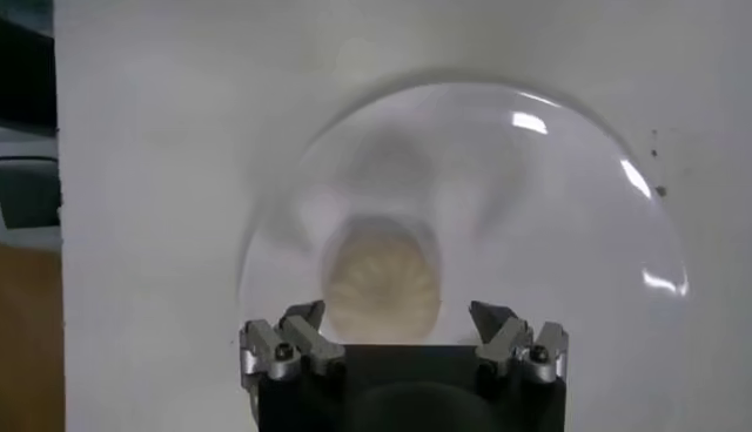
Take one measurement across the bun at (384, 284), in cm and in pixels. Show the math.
Physical size ~ 8.0 cm
Edge pixels: (323, 284), (438, 284)
Apparent size = 438 - 323 = 115 px
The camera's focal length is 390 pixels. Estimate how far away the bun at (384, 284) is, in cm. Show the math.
Depth = focal length * physical size / apparent size = 390 * 8.0 / 115 = 27.1 cm
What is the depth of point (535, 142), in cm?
26.0
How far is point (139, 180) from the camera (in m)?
0.27
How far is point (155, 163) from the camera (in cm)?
26.6
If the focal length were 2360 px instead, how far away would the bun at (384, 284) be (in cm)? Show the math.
Depth = focal length * physical size / apparent size = 2360 * 8.0 / 115 = 164.2 cm
